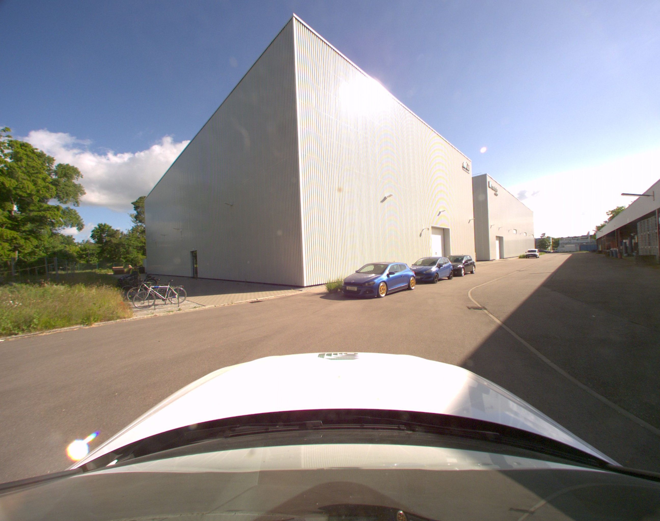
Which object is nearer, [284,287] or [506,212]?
[284,287]

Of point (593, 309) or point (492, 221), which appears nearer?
point (593, 309)

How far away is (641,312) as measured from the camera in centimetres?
546

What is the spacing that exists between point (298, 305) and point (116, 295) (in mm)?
7175

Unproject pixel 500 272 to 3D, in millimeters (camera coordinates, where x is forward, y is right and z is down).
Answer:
(19611, 13197, 1050)

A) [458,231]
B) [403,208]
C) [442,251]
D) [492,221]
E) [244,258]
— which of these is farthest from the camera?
[492,221]

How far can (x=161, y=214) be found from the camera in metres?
36.7

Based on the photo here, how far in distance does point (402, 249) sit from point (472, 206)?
20569 millimetres

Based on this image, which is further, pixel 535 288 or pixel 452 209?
pixel 452 209

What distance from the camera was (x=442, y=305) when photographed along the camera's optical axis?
7967 mm

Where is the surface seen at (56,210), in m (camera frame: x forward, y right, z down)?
(32.28, -36.38, -6.29)

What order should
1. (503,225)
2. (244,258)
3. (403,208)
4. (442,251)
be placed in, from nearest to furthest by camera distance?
(244,258) → (403,208) → (442,251) → (503,225)

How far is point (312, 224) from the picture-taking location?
13.7m

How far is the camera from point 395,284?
10.6 meters

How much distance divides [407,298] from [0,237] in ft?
148

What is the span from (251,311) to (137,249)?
88.3m

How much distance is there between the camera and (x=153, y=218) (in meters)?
41.2

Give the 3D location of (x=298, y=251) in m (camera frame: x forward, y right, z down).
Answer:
(13.41, -1.97, -0.40)

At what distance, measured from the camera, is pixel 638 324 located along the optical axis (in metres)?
4.69

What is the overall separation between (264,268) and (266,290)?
11.0ft

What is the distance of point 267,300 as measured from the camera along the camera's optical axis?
32.9 ft

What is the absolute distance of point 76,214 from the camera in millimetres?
46593

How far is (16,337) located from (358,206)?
1510 centimetres
